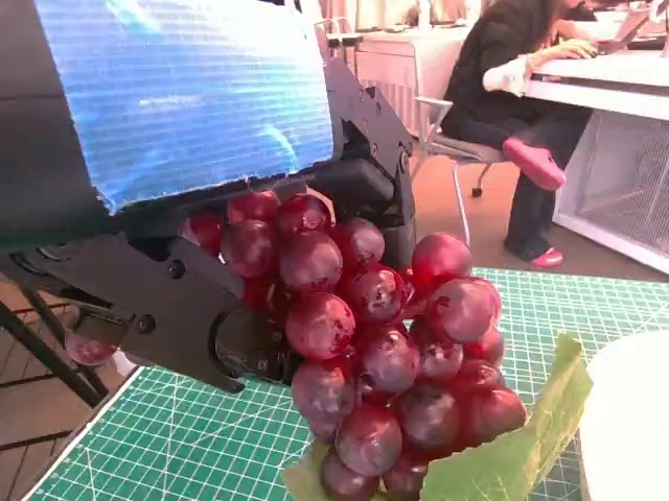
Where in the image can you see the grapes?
[376, 356]

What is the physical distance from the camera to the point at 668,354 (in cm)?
22.1

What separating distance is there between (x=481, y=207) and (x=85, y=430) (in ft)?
7.408

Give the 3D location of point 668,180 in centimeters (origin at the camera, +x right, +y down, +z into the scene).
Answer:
(121.4, -26.5, 147.0)

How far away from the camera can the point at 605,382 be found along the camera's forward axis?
20.7cm

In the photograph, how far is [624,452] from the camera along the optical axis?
0.667 feet

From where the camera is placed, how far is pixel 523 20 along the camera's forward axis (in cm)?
153.7

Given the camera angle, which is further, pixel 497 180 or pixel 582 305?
pixel 497 180

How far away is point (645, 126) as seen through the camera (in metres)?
1.490

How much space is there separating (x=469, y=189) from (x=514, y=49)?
0.998m

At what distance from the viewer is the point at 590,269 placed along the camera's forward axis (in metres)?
1.627

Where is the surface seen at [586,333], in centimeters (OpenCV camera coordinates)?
(20.2, 6.4, 32.4)

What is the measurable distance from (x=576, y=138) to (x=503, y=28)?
20.07 inches

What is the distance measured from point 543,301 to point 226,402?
280mm

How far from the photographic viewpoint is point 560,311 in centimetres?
34.9

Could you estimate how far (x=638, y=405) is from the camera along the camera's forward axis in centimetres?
21.5

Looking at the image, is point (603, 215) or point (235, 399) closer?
point (235, 399)

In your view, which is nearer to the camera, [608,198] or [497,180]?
[608,198]
